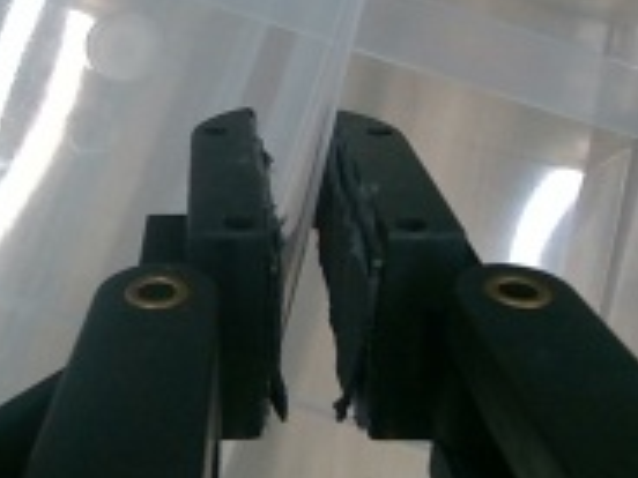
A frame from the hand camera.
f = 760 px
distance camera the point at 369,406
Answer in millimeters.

about 90 millimeters

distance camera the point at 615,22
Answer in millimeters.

about 326 millimeters

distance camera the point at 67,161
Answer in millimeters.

about 282 millimeters

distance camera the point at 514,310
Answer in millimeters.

about 75 millimeters

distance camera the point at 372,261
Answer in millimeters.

about 87 millimeters

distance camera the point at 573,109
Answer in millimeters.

about 309 millimeters

